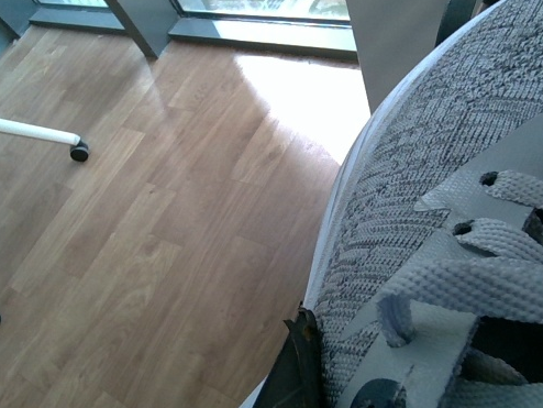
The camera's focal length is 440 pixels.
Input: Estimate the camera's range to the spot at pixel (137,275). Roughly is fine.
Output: Looks like 38 in.
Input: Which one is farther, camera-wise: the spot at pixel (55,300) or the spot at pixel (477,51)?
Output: It would be the spot at pixel (55,300).
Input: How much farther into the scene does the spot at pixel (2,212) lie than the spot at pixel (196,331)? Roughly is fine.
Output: The spot at pixel (2,212) is farther by 16 in.
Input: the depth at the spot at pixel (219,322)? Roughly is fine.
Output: Looks like 33 in.
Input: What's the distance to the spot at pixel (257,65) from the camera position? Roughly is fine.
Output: Looks like 46 in.
